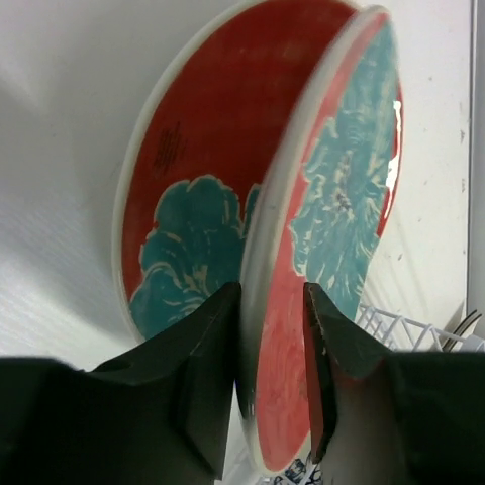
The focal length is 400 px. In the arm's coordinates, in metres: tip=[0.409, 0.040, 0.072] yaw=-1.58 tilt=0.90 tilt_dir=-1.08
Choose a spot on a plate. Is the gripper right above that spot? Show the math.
Plate: pixel (248, 50)
Spot straight below the gripper: (163, 234)
Error right in the image ≈ 0.035 m
Error up in the image ≈ 0.079 m
Image right, in the arm's axes = (cos(yaw), sin(yaw)) = (cos(-1.58), sin(-1.58)) = (-0.009, -1.000)
Image up, in the arm's axes = (-sin(yaw), cos(yaw)) = (1.000, -0.009)
Move = error right × image right + error up × image up = 0.035 × (-0.009, -1.000) + 0.079 × (1.000, -0.009) = (0.079, -0.036) m
Goal = tip + move = (0.409, 0.040) + (0.079, -0.036) = (0.488, 0.004) m
Length of the move = √(0.079² + (-0.036)²) = 0.087 m
Lined up (within 0.02 m)? 0.087 ≥ 0.02, so no
